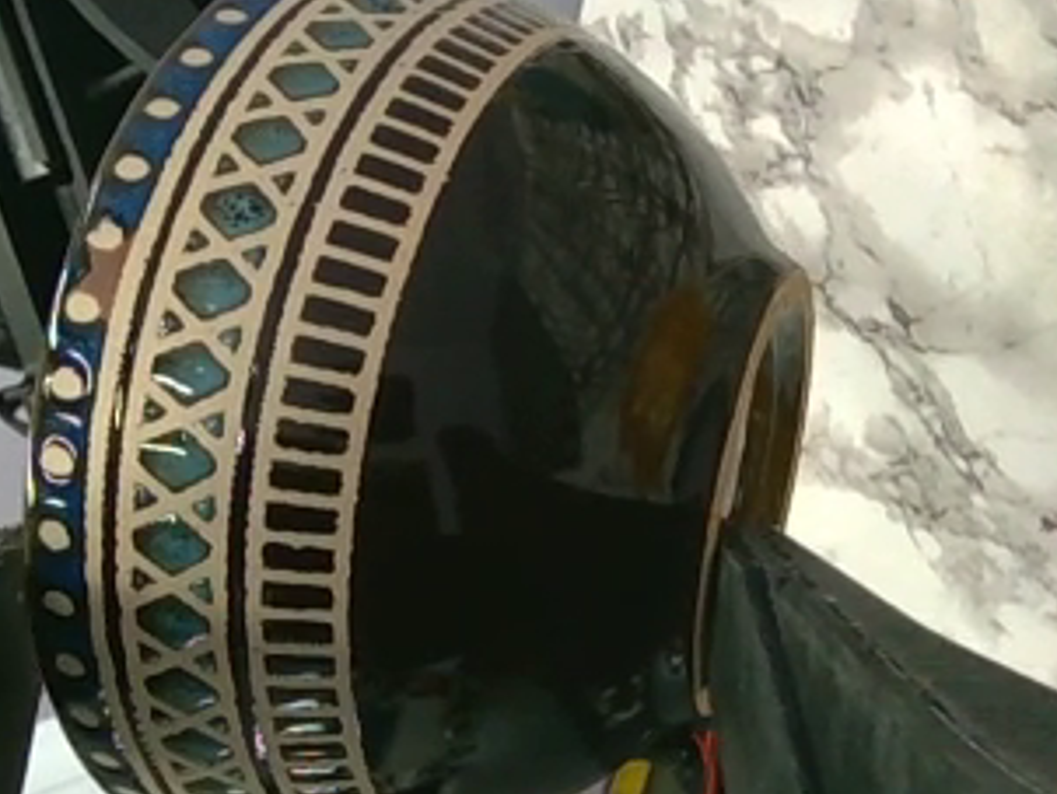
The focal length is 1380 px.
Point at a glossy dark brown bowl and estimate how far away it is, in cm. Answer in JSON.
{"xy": [418, 386], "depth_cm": 12.3}
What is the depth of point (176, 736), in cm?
13.5
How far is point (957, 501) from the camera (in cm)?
40.1
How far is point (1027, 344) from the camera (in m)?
0.377
